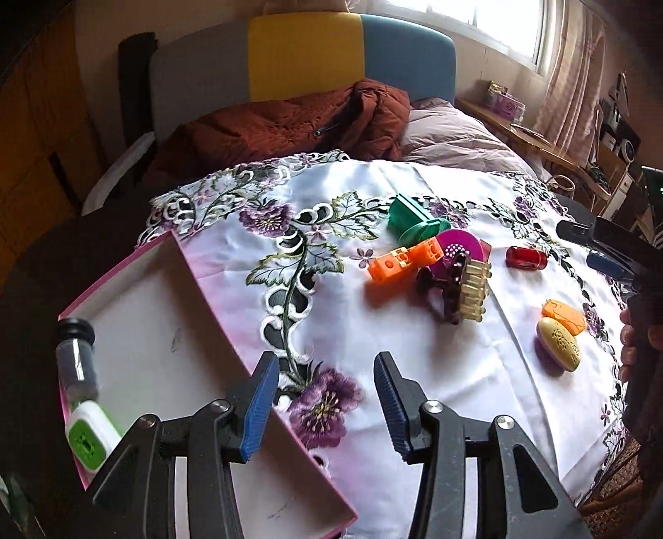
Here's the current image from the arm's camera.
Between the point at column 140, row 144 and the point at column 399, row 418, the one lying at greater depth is the point at column 140, row 144.
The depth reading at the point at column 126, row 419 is 14.5 cm.
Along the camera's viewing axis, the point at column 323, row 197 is 30.3 cm out.
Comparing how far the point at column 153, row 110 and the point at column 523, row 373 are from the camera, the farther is the point at column 153, row 110.
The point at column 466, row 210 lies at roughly 31.3 cm from the camera.
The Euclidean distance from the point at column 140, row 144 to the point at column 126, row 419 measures 85.8 cm.
